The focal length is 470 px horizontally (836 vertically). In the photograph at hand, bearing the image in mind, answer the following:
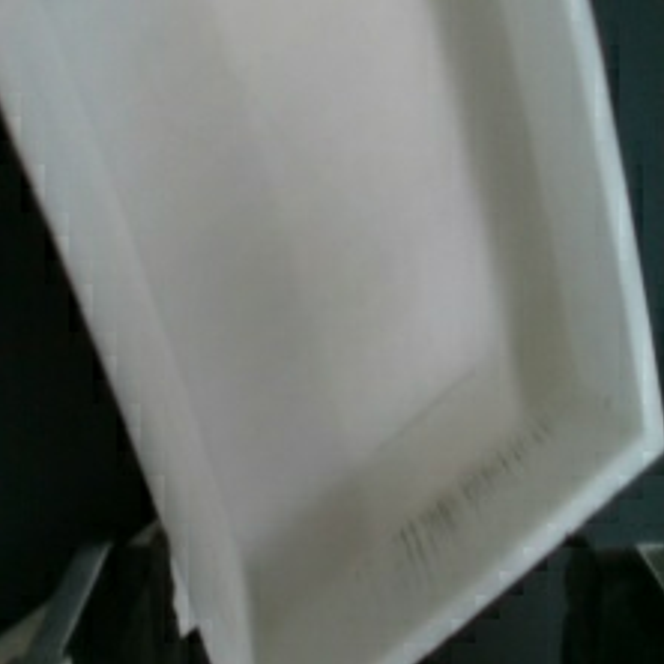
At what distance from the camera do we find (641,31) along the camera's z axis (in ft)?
0.45

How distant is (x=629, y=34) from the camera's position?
13.6 cm

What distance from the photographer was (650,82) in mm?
138

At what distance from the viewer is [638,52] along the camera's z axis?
0.14 m

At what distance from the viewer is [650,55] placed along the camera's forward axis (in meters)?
0.14
